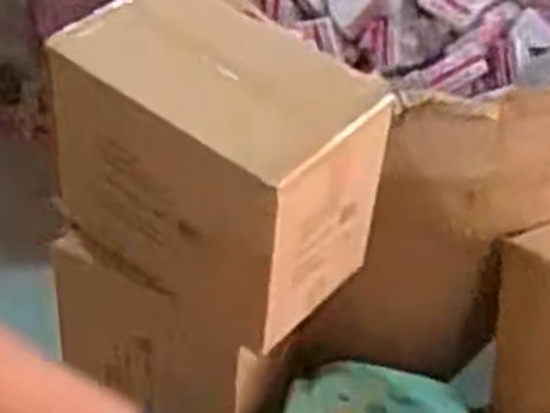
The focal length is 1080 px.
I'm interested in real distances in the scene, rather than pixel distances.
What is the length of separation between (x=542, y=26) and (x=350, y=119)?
0.534 metres

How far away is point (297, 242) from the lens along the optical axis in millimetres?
1303

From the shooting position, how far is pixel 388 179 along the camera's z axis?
1.478 meters

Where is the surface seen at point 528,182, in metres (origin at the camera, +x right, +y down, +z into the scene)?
(0.338, -0.033, 1.473)

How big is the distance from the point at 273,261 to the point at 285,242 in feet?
0.087

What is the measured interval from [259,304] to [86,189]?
0.950 feet

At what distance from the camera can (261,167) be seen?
4.030 ft

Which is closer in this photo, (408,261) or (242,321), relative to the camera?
(242,321)

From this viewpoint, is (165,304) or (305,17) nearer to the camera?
(165,304)

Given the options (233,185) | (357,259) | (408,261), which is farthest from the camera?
(408,261)

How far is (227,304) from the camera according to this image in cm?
139.1

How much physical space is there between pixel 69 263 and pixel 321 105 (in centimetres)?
48.0

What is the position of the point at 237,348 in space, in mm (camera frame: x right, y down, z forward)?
(-49, 184, 1404)

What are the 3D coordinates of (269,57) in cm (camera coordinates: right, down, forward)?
(-0.6, -18.6, 135.0)

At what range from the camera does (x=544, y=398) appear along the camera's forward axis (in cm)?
143.4

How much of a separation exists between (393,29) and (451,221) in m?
0.326

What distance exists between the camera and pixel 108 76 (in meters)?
1.298

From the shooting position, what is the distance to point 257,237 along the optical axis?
1.313m

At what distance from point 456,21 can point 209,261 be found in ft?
1.863

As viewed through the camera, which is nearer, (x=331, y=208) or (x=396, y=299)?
(x=331, y=208)

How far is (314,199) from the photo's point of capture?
127.8 centimetres

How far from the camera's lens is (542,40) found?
1632 millimetres

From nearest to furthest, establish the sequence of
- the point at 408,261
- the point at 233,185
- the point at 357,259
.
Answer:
the point at 233,185, the point at 357,259, the point at 408,261
